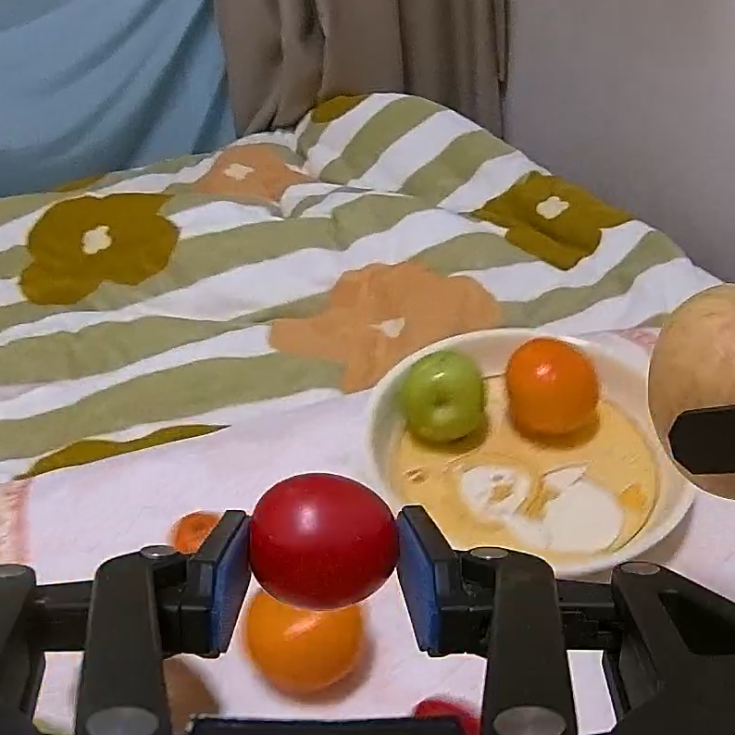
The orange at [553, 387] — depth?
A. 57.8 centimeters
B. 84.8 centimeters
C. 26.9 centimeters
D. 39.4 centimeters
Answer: D
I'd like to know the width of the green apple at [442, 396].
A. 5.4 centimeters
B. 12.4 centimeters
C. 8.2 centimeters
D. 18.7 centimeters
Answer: A
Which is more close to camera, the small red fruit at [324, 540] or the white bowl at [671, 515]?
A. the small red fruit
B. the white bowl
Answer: A
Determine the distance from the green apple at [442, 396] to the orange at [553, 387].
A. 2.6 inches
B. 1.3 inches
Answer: A
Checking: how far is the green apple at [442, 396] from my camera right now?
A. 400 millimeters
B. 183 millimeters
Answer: A
